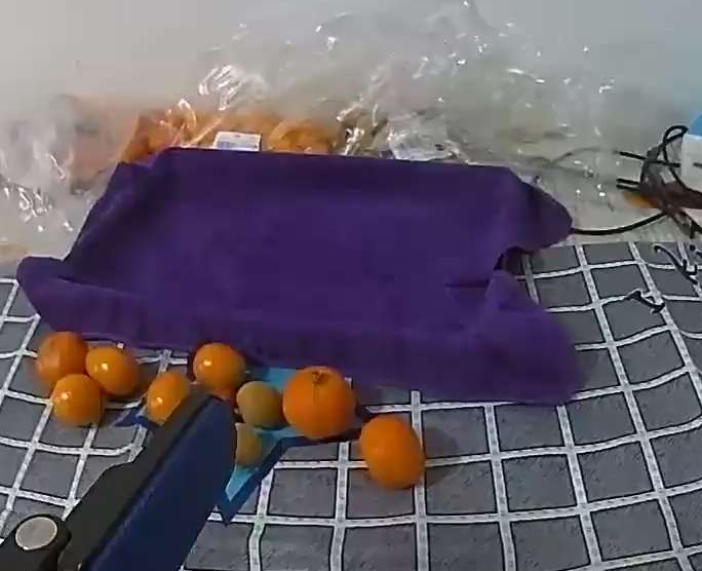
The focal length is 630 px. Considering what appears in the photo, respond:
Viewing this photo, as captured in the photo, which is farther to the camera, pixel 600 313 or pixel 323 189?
pixel 323 189

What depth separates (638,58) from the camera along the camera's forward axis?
0.588 metres

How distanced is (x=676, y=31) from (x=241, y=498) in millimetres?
599

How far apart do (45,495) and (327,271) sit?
0.262 m

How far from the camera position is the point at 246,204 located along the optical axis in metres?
0.561

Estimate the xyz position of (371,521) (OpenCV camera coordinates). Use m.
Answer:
(0.006, 0.123, 0.317)

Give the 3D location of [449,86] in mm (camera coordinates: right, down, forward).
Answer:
(88, -186, 568)

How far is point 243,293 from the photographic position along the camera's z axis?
0.468 m

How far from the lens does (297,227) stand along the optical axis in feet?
1.733

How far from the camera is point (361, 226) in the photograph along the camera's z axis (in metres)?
0.519

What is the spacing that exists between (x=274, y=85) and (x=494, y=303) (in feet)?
1.160

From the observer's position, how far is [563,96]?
55.3 cm

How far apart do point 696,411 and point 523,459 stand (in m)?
0.105

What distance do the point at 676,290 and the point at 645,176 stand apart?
0.175 metres

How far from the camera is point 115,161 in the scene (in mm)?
577

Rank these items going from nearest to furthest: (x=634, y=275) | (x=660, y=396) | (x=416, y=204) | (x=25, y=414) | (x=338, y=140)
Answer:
(x=660, y=396)
(x=25, y=414)
(x=634, y=275)
(x=416, y=204)
(x=338, y=140)

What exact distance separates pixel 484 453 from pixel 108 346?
0.250 meters

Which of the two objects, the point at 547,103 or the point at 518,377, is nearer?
the point at 518,377

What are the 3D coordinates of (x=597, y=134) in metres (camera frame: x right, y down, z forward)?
(0.233, -0.144, 0.558)

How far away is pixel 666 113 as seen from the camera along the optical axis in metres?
0.622

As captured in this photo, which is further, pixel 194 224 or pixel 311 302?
pixel 194 224

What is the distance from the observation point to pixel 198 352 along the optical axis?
398mm

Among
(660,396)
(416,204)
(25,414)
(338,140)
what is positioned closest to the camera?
(660,396)
